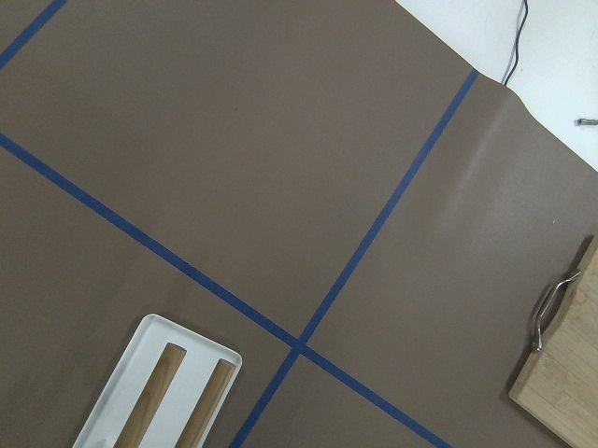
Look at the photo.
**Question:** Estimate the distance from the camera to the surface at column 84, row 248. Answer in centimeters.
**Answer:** 41.3 centimetres

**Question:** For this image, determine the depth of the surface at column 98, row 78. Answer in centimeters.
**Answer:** 43.3 centimetres

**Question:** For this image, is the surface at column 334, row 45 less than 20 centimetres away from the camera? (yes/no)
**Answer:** No

